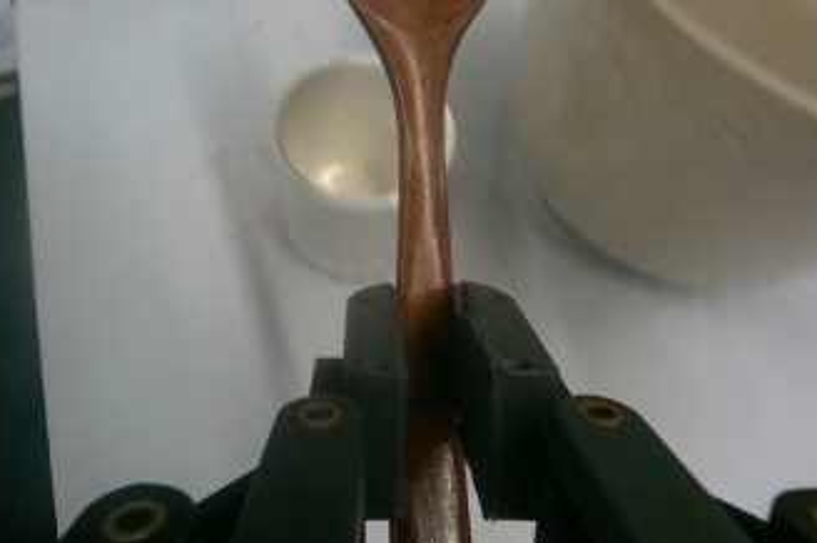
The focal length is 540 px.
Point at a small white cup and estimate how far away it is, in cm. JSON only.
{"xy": [337, 125], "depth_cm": 21.8}
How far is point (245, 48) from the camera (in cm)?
27.8
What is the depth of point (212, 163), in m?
0.254
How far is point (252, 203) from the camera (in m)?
0.249
